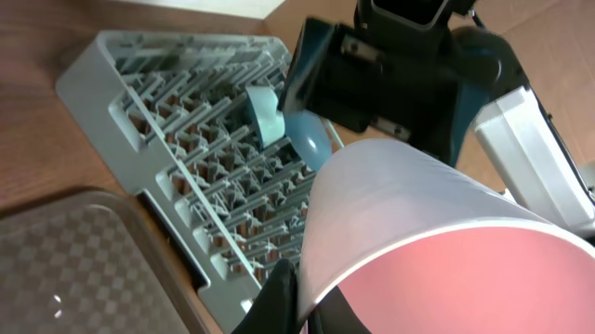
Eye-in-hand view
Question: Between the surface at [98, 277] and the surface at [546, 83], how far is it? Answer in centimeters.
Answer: ~101.4 cm

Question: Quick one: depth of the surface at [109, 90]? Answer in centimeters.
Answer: ~33.5 cm

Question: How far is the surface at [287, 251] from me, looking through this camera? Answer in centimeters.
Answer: ~53.9 cm

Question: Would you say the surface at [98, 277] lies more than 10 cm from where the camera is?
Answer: Yes

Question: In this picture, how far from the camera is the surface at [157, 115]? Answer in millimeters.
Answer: ~441 mm

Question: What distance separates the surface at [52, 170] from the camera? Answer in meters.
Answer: ~0.327 m

